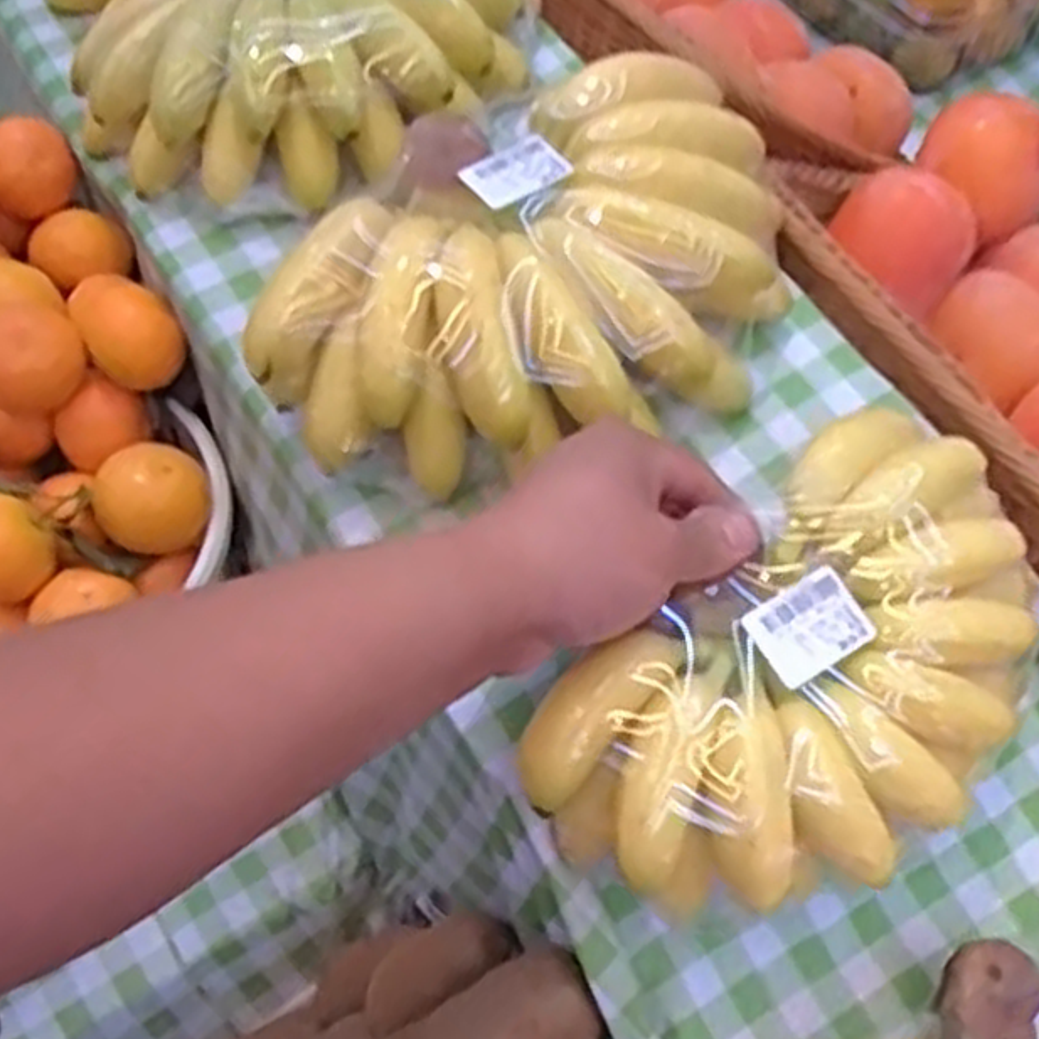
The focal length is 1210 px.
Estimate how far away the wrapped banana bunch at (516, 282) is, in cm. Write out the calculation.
Edges: (242, 355), (775, 199)
Physical size ≈ 22.3 cm
Apparent size = √((775 - 242)² + (355 - 199)²) = 555 px
Distance from the camera = focal length × physical size / apparent size = 1210 × 22.3 / 555 = 48.6 cm
